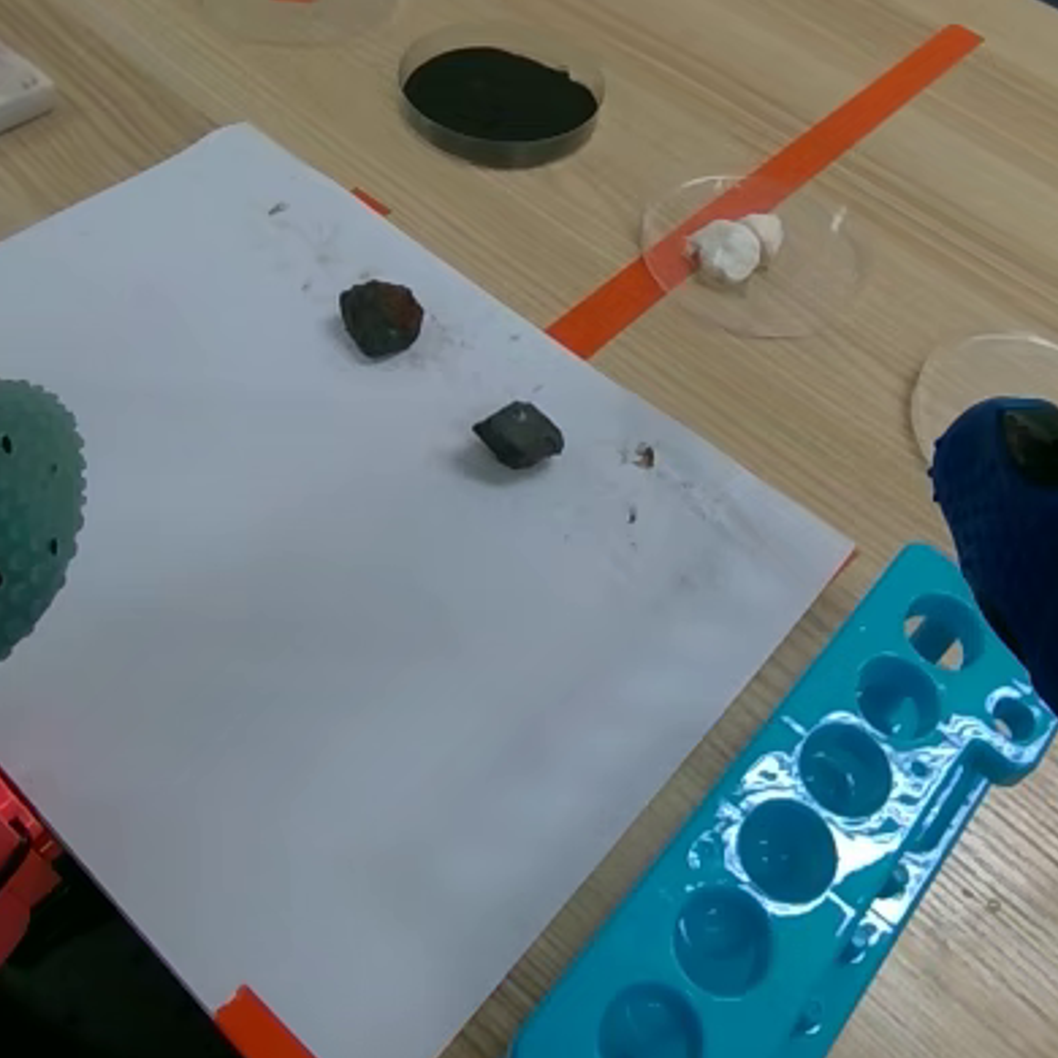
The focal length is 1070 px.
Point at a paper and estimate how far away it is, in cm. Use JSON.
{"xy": [356, 684], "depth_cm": 29.4}
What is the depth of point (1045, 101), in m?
0.52
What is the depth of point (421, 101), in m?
0.45
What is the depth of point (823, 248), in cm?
43.2
